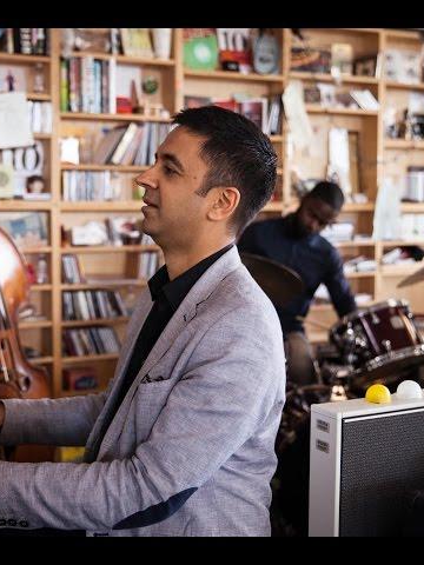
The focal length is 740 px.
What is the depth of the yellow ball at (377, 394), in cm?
155.7
